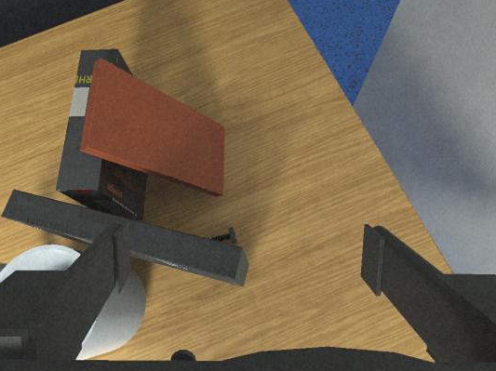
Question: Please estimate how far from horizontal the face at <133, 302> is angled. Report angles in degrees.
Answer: 90 deg.

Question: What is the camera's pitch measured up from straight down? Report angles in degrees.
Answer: 17 deg.

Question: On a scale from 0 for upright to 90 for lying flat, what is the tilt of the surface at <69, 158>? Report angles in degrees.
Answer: 90 deg.

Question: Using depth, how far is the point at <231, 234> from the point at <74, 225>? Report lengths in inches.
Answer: 5.2 in.

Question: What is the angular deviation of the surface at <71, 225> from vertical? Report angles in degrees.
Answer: 90 deg.

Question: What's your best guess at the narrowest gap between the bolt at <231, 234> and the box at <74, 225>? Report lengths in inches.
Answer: 0.3 in.

